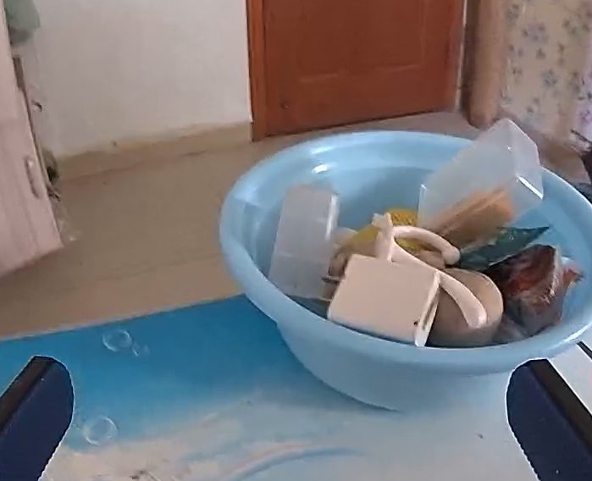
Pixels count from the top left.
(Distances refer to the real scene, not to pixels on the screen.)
| range pixel column 367, row 289 to pixel column 467, row 118 | 1.961 m. |
| greater camera distance (pixel column 367, row 289, pixel column 158, row 418) | Pixel column 158, row 418. |
| depth at pixel column 514, row 315 | 0.268 m. |
| Euclidean distance pixel column 552, row 78 to pixel column 500, row 175 | 1.650 m. |
| more remote of pixel column 500, row 175 and pixel column 552, row 78 | Pixel column 552, row 78. |
| depth reading for pixel column 357, row 35 | 1.768 m. |
